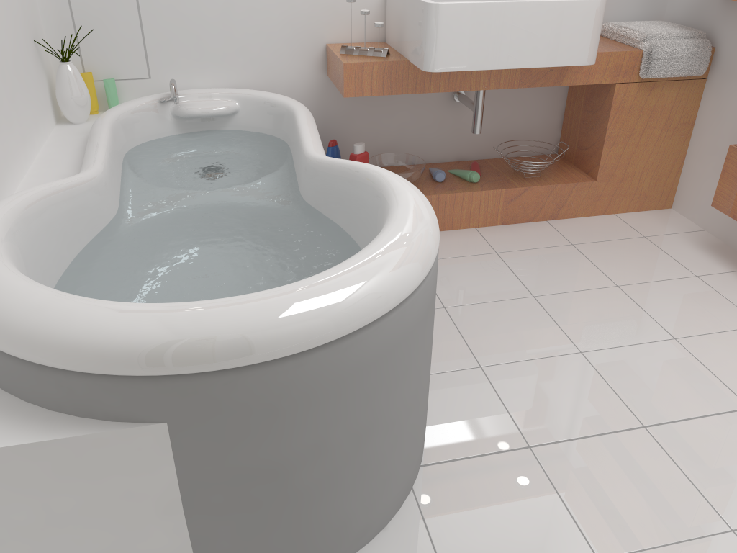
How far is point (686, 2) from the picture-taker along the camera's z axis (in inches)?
106

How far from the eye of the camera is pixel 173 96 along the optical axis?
232 cm

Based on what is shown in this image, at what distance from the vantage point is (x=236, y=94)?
8.05 ft

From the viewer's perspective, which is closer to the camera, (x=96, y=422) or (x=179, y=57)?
(x=96, y=422)

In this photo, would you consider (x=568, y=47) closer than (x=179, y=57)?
Yes

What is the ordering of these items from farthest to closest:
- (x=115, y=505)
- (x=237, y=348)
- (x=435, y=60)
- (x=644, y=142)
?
1. (x=644, y=142)
2. (x=435, y=60)
3. (x=115, y=505)
4. (x=237, y=348)

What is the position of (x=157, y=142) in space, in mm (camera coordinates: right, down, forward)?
(-778, -491, 2349)

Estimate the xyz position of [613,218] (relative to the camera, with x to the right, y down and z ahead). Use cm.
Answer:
(109, -26, 283)

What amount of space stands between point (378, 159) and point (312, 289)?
1.80 meters

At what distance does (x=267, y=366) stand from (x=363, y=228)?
2.21ft

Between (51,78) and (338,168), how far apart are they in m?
1.33

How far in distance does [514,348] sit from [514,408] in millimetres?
278

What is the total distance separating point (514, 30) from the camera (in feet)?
7.06

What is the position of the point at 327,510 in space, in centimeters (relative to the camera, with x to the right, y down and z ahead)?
(-8, 45, 124)

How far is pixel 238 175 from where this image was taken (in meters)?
2.08

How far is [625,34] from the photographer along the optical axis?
8.52ft

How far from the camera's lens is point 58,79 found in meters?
2.25

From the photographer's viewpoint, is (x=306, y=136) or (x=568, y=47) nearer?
(x=306, y=136)

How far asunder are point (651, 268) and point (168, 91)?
78.7 inches

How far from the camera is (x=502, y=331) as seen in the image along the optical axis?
2.08 meters

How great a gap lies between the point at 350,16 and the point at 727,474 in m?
2.04

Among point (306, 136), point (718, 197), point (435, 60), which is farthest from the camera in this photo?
point (718, 197)

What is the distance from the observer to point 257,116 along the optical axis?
2.45 m
